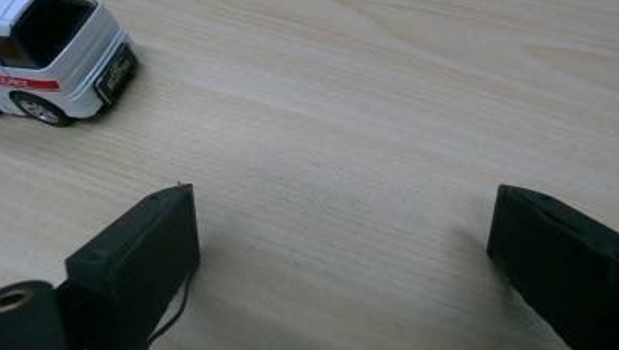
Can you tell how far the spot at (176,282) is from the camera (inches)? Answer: Close to 2.9 in.
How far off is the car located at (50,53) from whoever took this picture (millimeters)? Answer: I'd say 103 mm.
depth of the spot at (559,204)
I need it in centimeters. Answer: Close to 7.5 cm.
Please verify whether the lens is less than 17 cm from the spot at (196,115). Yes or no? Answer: yes
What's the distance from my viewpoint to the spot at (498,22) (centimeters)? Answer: Depth: 15.1 cm.
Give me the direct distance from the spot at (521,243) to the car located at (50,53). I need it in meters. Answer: 0.141 m or so.
